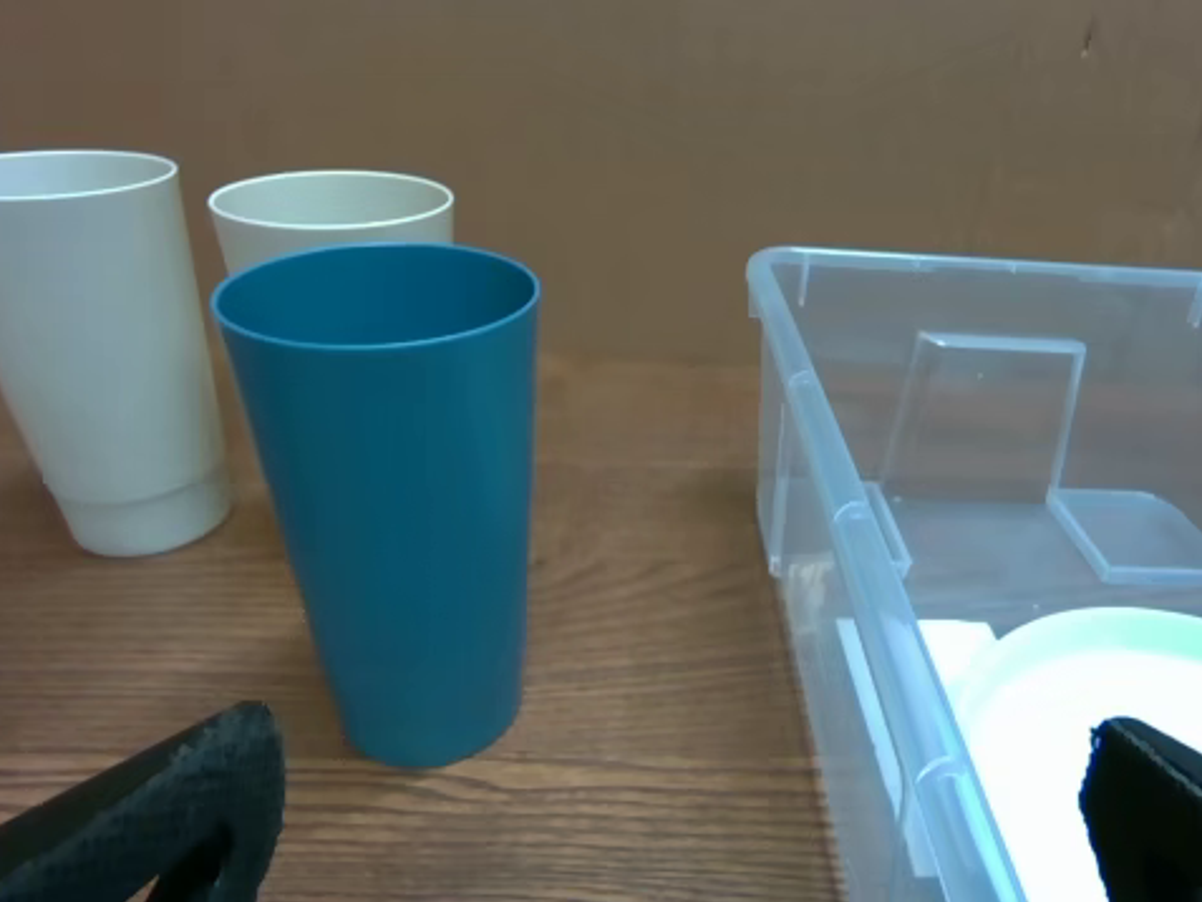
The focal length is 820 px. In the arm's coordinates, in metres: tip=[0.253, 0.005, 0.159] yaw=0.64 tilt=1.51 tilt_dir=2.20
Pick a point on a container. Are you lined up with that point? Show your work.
Container: at (1054, 429)
Where the gripper would land if lowered vertically: below the image
Error right in the image ≈ 0.213 m
Error up in the image ≈ 0.338 m
Image right, in the arm's axes = (cos(yaw), sin(yaw)) = (cos(0.64), sin(0.64)) = (0.802, 0.597)
Image up, in the arm's axes = (-sin(yaw), cos(yaw)) = (-0.597, 0.802)
Move = error right · image right + error up · image up = 0.213 · (0.802, 0.597) + 0.338 · (-0.597, 0.802) = (-0.031, 0.398) m
Target = tip + move = (0.253, 0.005) + (-0.031, 0.398) = (0.222, 0.403) m
Distance to move = √((-0.031)² + 0.398²) = 0.399 m
Lined up (within 0.02 m)? 0.399 ≥ 0.02, so no
